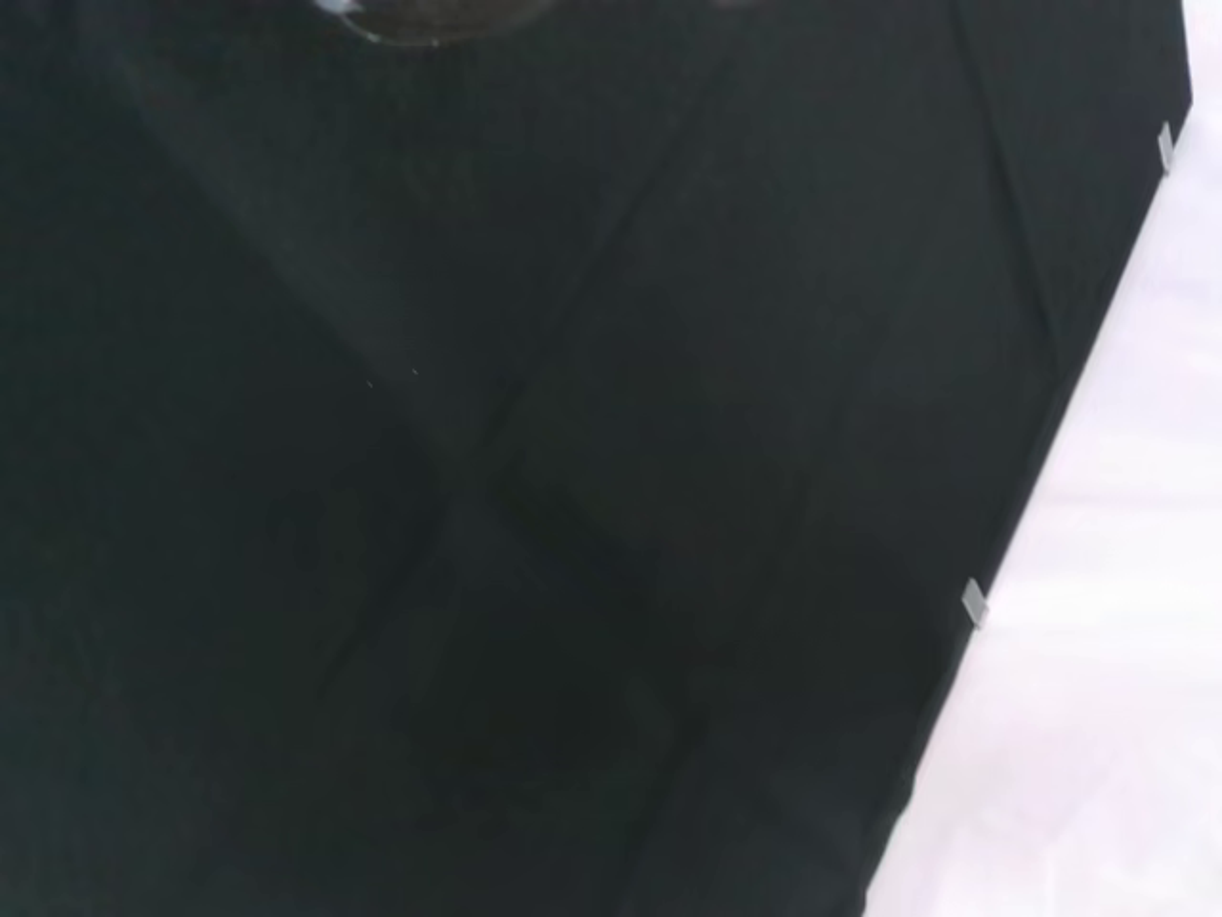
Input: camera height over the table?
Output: It's 312 mm up.
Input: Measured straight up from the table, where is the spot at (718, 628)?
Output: Its height is 0 mm.
